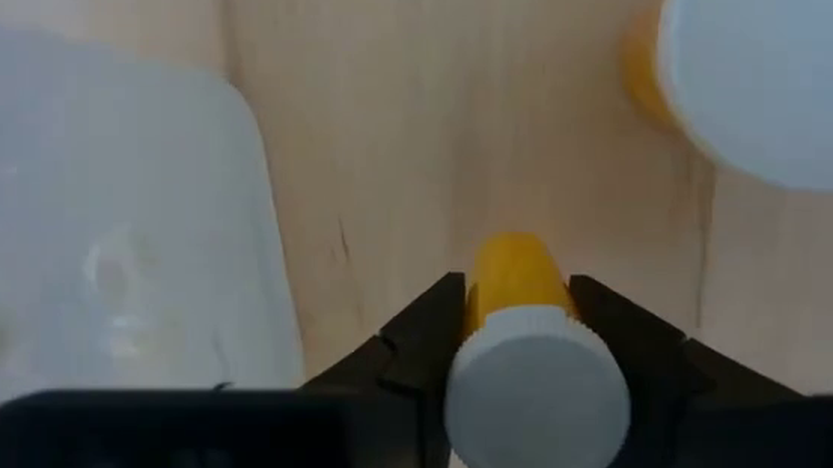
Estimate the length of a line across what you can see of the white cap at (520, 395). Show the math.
Real size ≈ 2.5 cm
Endpoints: (446, 395), (627, 395)
Size in the image = 627 - 446 = 181 px
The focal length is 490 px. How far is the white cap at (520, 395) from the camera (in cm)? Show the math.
Depth = focal length × real size / size in the image = 490 × 2.5 / 181 = 6.8 cm
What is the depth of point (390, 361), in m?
0.067
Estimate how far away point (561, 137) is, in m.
0.139
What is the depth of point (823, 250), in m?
0.140
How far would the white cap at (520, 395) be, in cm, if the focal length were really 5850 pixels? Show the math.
Depth = focal length × real size / size in the image = 5850 × 2.5 / 181 = 80.8 cm
